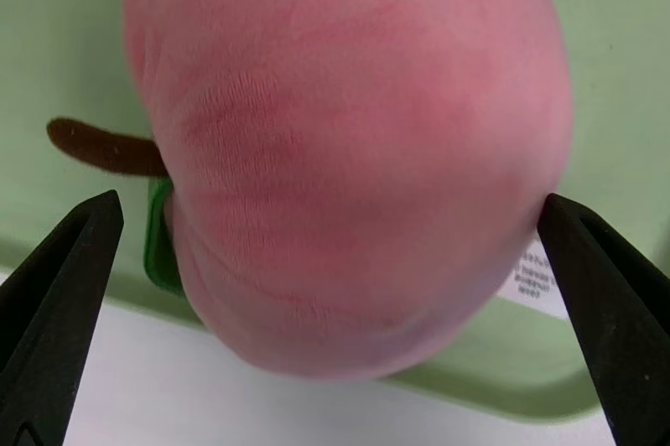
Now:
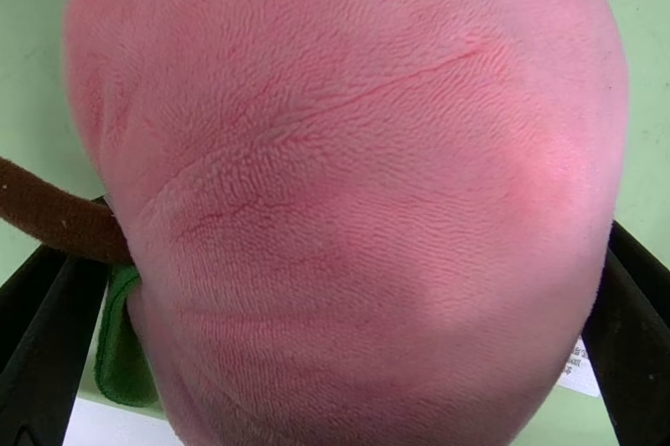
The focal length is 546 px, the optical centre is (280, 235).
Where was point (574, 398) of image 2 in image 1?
[541, 320]
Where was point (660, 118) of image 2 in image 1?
[605, 74]
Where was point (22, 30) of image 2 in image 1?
out of view
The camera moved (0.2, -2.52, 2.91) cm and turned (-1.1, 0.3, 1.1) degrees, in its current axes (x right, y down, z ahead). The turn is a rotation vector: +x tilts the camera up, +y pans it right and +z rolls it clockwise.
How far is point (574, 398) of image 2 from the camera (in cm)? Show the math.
Match in image 1: (541, 320)
Lens distortion: small
Corrected for the turn = (541, 320) rotated by (1.1, -0.3, -1.1) degrees = (538, 304)
Shift in y = 304 - 398 = -94 px
Pixels from centre = 304 - 235 = 69 px
Depth = (focal length * move down - pixels from centre * move ahead) / shift = (546 * (-2.52) - 69 * 2.91) / (-94) = (-1375.92 - 200.79) / (-94) = -1576.71 / (-94) = 16.8 cm
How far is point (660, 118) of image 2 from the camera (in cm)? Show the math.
Match in image 1: (605, 74)
Lens distortion: small
Corrected for the turn = (605, 74) rotated by (1.1, -0.3, -1.1) degrees = (600, 57)
Shift in y = 57 - 118 = -61 px
Pixels from centre = 57 - 235 = -178 px
Depth = (focal length * move down - pixels from centre * move ahead) / shift = (546 * (-2.52) - (-178) * 2.91) / (-61) = (-1375.92 - (-517.98)) / (-61) = -857.94 / (-61) = 14.1 cm
